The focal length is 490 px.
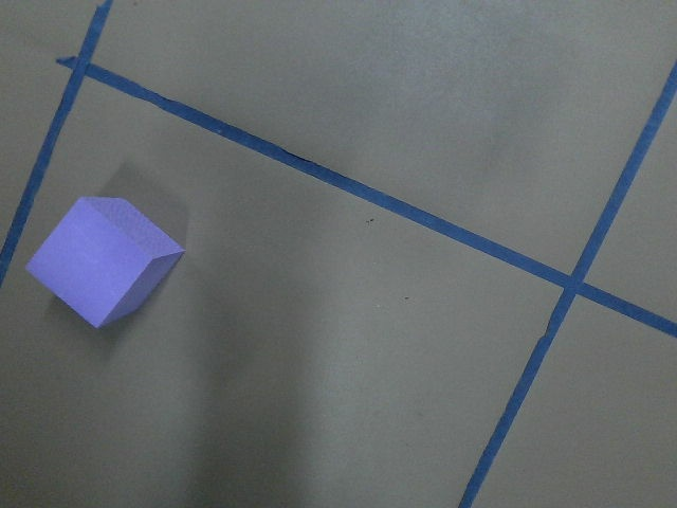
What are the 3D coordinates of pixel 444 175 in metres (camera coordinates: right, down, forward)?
(0.077, -0.057, 0.360)

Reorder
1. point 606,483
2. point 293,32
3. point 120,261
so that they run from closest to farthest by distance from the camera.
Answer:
point 120,261
point 293,32
point 606,483

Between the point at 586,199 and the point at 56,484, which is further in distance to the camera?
the point at 56,484

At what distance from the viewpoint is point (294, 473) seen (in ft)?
1.25

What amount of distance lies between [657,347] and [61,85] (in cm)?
48.6

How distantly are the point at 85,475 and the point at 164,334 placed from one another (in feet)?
0.43

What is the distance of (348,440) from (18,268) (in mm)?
284

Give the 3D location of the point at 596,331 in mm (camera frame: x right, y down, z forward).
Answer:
(193, 60, 368)

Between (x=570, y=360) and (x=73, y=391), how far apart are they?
15.02 inches

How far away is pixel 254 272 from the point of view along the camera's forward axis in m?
0.37

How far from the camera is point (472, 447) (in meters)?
0.38

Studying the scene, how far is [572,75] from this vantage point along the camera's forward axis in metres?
0.35

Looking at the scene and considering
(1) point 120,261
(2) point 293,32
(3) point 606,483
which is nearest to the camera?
(1) point 120,261

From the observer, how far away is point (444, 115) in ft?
1.17

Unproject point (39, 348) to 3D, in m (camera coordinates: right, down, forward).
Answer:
(-0.231, 0.074, 0.375)

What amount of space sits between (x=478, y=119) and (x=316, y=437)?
26.9cm

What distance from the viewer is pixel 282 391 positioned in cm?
37.5

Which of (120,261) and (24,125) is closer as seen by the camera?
(120,261)

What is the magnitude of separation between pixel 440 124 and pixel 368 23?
3.49 inches

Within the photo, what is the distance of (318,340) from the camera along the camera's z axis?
1.219 feet

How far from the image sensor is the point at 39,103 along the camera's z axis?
36.1 cm

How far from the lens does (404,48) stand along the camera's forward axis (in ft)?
1.16
